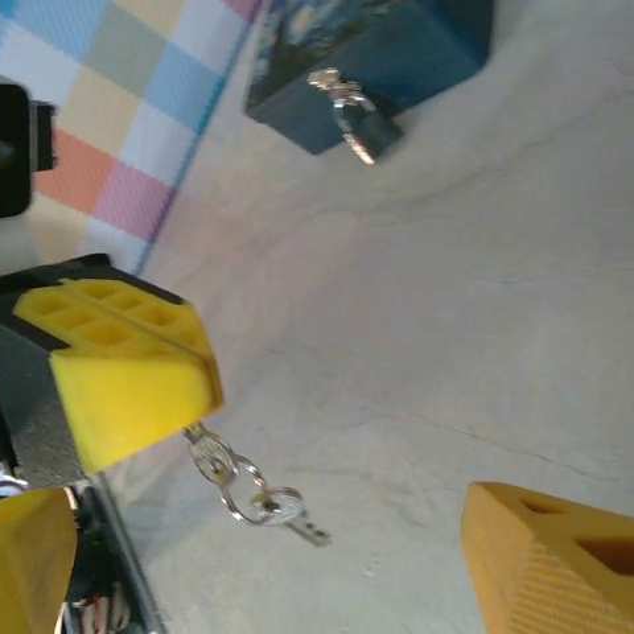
Does a 40 cm forward stroke of the gripper leave the fingertips short of the blue tin located at (403, 54)? Return a boolean.

False

Sideways direction to move the gripper toward the padlock located at (357, 126)?

Right.

State which side of the image the blue tin located at (403, 54) should be moved toward to align with the gripper.

Left.

